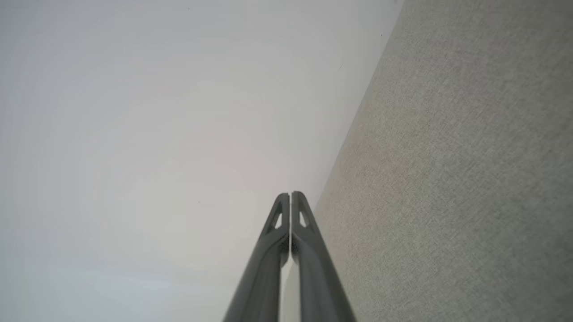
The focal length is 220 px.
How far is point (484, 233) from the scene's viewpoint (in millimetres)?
140

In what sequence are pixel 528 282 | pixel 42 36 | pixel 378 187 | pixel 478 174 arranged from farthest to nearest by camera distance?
pixel 42 36 > pixel 378 187 > pixel 478 174 > pixel 528 282

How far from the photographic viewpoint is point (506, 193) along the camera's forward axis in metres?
0.131

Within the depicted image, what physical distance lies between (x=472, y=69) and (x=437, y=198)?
0.105 meters

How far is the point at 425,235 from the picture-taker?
0.183 meters

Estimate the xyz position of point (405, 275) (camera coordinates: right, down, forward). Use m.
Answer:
(0.107, 0.102, 0.196)

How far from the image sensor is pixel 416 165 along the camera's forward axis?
0.684 feet

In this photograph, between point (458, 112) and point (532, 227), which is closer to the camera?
point (532, 227)

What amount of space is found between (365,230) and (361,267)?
43mm

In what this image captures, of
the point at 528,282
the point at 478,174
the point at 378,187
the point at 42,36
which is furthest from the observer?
the point at 42,36

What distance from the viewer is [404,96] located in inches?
9.95

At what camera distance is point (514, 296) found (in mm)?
118

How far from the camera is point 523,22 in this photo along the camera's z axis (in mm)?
135

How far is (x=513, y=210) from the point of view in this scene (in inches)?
4.96

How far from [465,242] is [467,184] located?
41 millimetres

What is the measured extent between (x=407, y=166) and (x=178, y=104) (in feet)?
1.511

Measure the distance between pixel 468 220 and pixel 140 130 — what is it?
0.584m

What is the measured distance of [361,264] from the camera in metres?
0.264

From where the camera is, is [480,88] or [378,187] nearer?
[480,88]

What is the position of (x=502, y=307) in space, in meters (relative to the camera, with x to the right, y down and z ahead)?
(0.127, 0.086, 0.123)

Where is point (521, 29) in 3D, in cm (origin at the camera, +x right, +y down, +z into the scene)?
(15.4, -8.6, 13.6)

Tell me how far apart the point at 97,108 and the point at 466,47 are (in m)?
0.624

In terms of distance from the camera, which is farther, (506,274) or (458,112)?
(458,112)
